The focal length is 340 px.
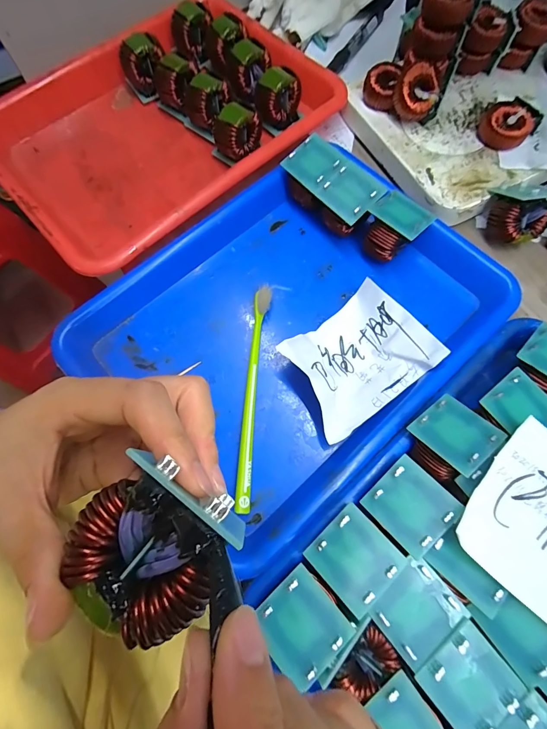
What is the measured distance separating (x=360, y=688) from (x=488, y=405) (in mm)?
193

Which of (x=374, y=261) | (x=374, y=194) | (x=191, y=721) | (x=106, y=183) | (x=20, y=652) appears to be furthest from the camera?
(x=106, y=183)

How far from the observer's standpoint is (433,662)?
192 millimetres

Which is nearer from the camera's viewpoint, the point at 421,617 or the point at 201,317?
the point at 421,617

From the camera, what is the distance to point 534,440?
21.5 centimetres

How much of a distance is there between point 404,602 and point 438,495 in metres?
0.066

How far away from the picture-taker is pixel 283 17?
41.6cm

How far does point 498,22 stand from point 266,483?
0.500 m

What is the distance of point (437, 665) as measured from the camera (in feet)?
0.626

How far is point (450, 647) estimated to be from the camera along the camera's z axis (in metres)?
0.194

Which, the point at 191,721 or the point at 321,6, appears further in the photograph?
the point at 321,6

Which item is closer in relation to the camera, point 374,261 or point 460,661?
point 460,661

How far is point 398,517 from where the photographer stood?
0.220 meters

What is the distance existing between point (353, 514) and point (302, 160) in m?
0.308

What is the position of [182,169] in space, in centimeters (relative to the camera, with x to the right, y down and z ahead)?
(-9.9, -21.4, 37.5)

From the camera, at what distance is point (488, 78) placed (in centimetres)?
37.9

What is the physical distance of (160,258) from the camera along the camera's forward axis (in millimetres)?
310

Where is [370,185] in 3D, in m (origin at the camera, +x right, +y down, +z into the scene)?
(0.087, -0.160, 0.304)

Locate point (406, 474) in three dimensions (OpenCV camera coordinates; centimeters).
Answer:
(8.7, 7.3, 22.5)

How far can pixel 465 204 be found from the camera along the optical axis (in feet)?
1.065

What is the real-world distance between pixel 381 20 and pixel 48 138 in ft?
1.461

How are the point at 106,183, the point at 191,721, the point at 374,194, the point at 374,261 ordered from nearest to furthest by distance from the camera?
1. the point at 191,721
2. the point at 374,194
3. the point at 374,261
4. the point at 106,183

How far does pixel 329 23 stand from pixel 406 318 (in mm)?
398
